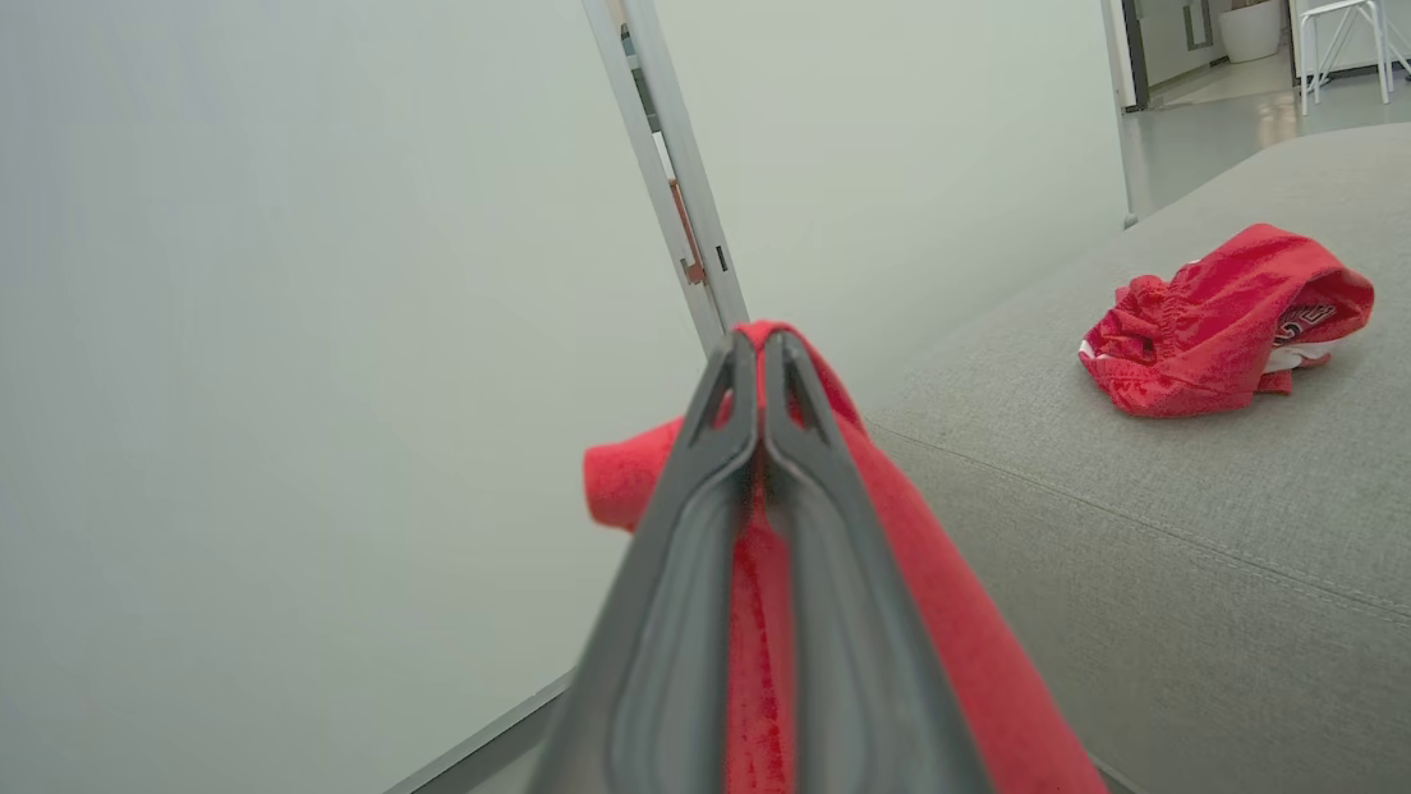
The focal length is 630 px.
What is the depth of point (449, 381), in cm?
68.1
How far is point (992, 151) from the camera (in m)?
1.080
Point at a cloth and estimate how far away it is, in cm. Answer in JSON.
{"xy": [1203, 339], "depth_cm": 42.4}
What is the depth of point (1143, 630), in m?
0.385
